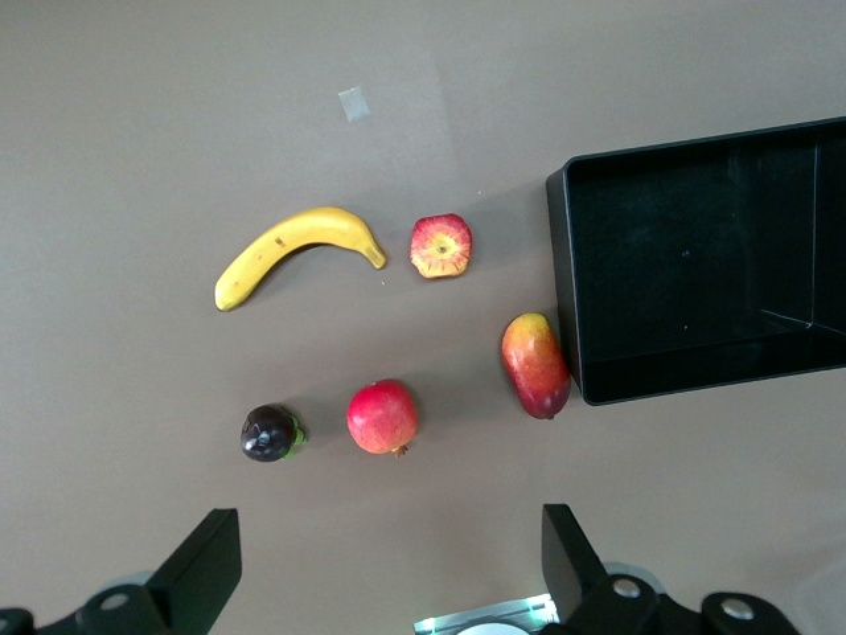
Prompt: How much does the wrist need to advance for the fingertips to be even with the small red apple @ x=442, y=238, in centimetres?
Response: Approximately 35.5 centimetres.

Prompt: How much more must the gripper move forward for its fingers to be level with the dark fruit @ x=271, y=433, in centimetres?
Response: 38.7 centimetres in the pointing direction.

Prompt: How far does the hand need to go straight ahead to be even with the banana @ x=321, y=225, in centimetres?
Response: Approx. 37.4 centimetres.

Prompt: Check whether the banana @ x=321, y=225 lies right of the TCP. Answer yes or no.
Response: No

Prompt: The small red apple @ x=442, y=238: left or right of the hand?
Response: I'd say right.

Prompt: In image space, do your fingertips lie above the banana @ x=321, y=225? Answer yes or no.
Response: No.

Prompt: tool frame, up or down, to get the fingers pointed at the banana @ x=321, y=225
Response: Move up.

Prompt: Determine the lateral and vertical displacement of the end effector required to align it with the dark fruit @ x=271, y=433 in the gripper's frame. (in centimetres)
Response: It's 16.0 centimetres left and 9.2 centimetres down.

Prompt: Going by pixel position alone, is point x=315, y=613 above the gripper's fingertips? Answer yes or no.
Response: No.

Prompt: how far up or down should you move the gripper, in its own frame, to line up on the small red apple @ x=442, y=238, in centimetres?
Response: Move 11.5 centimetres up.

